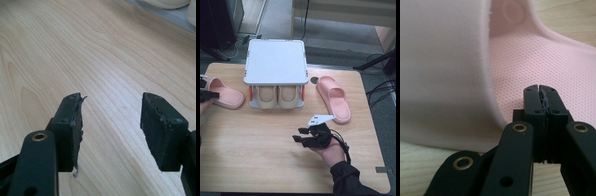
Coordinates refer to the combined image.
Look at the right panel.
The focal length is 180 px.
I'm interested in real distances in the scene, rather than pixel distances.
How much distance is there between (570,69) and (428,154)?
10.9cm

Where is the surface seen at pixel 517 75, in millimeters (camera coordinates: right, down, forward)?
(13, -15, 116)

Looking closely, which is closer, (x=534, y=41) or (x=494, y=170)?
(x=494, y=170)

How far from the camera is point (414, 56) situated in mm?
82

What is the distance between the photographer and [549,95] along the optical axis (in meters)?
0.093

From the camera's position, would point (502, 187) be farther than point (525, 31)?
No

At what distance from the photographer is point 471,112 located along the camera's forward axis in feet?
0.284

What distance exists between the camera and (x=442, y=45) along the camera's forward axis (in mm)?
77

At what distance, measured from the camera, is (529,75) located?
11.3 cm

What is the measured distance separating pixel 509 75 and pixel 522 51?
0.023 m

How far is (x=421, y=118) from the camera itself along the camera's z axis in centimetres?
10.1

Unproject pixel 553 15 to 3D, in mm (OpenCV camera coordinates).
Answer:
(54, -81, 168)

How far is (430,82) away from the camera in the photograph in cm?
8.6

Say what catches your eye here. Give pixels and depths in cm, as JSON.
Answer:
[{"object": "strap", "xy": [417, 61], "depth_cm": 8.3}]

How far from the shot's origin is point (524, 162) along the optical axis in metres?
0.054

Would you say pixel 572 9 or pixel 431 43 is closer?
pixel 431 43

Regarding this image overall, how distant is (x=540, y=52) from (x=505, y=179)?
99mm
